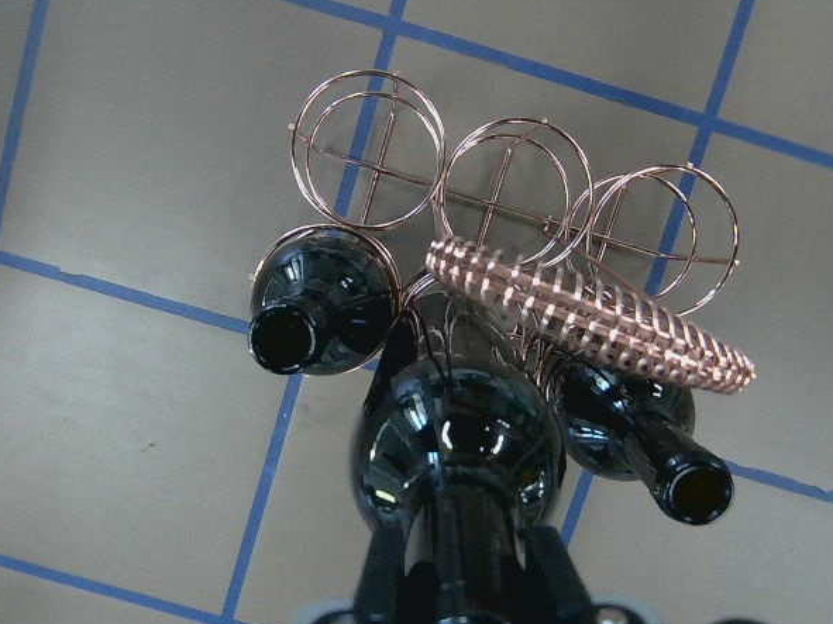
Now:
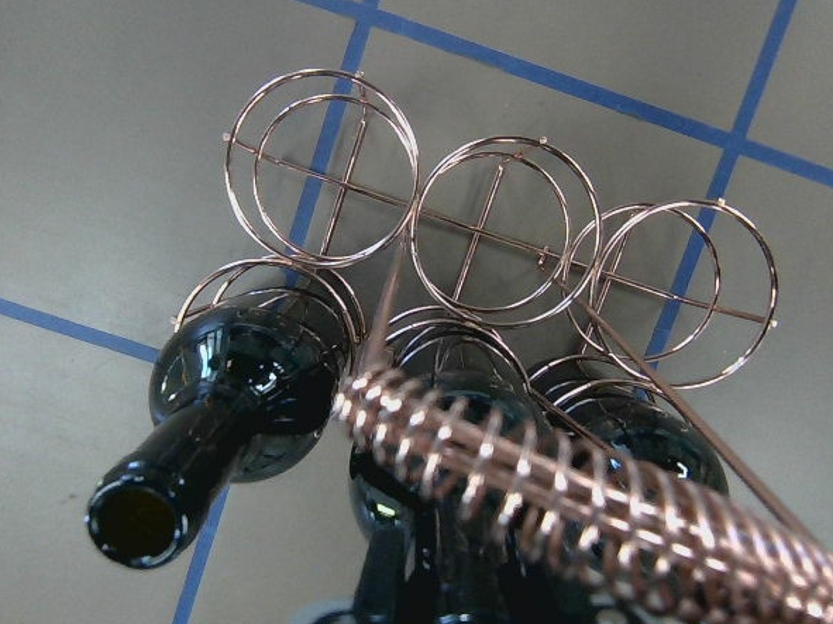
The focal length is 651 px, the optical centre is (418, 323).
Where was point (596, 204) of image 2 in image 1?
[590, 174]
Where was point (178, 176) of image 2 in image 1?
[237, 167]
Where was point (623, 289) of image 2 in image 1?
[618, 250]
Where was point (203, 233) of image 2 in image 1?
[259, 214]
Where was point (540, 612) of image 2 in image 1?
on the gripper
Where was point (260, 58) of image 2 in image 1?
[303, 65]
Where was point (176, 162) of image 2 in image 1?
[235, 155]
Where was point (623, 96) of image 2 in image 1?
[611, 85]
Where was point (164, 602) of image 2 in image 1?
[231, 534]
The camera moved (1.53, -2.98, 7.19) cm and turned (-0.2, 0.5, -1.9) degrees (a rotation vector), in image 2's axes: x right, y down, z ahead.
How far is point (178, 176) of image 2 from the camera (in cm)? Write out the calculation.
In image 1: (237, 167)
Lens distortion: small
Without the rotation = (237, 167) rotated by (0.2, -0.5, 1.9) degrees = (236, 158)
Parallax in x = 236 − 178 = 58 px
Pixels from centre = 236 − 418 = -182 px
Depth = (focal length × move right − pixels from centre × move ahead) ÷ parallax = (651 × 1.53 − (-182) × 7.19) ÷ 58 = (996.03 − (-1308.58)) ÷ 58 = 2304.61 ÷ 58 = 39.7 cm
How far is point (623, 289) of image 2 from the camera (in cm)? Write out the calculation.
In image 1: (618, 250)
Lens distortion: small
Without the rotation = (618, 250) rotated by (0.2, -0.5, 1.9) degrees = (614, 254)
Parallax in y = 254 − 289 = -35 px
Pixels from centre = 254 − 323 = -69 px
Depth = (focal length × move down − pixels from centre × move ahead) ÷ parallax = (651 × (-2.98) − (-69) × 7.19) ÷ (-35) = (-1939.98 − (-496.11)) ÷ (-35) = -1443.87 ÷ (-35) = 41.3 cm
